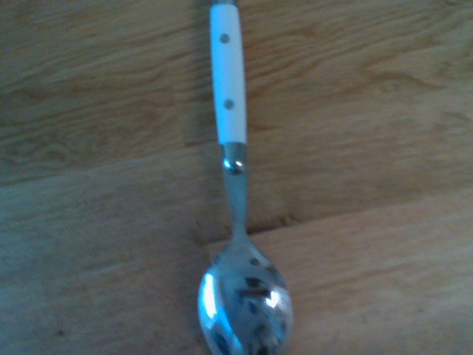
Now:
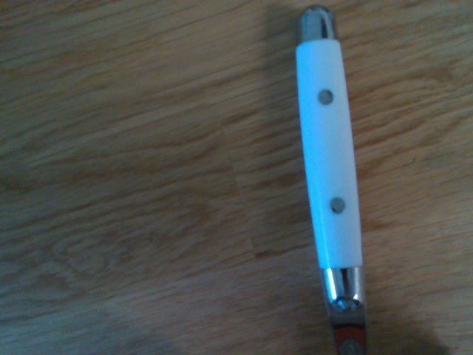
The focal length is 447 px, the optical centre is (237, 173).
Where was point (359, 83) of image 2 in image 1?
[254, 37]
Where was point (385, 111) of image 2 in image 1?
[272, 55]
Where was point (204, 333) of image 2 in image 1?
[149, 191]
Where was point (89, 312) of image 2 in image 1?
[77, 175]
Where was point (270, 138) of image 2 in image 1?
[198, 70]
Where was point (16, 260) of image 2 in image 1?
[33, 142]
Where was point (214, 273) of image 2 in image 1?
[157, 154]
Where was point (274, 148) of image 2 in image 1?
[200, 77]
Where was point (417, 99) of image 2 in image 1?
[292, 48]
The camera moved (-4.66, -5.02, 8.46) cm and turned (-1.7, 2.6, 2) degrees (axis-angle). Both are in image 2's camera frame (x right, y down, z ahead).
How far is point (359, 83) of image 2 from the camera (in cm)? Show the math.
Match in image 1: (254, 37)
Lens distortion: small
With the camera's turn undone = (254, 37) rotated by (1.7, -2.6, -2) degrees = (229, 22)
Shift in x = 229 - 359 = -130 px
Pixels from centre = 229 - 237 = -8 px
Depth = (focal length * move right - pixels from centre * move ahead) / shift = (447 * (-4.66) - (-8) * 8.46) / (-130) = (-2083.02 - (-67.68)) / (-130) = -2015.34 / (-130) = 15.5 cm
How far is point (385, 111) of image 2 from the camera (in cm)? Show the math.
Match in image 1: (272, 55)
Lens distortion: small
With the camera's turn undone = (272, 55) rotated by (1.7, -2.6, -2) degrees = (247, 40)
Shift in x = 247 - 385 = -138 px
Pixels from centre = 247 - 237 = 10 px
Depth = (focal length * move right - pixels from centre * move ahead) / shift = (447 * (-4.66) - 10 * 8.46) / (-138) = (-2083.02 - 84.6) / (-138) = -2167.62 / (-138) = 15.7 cm
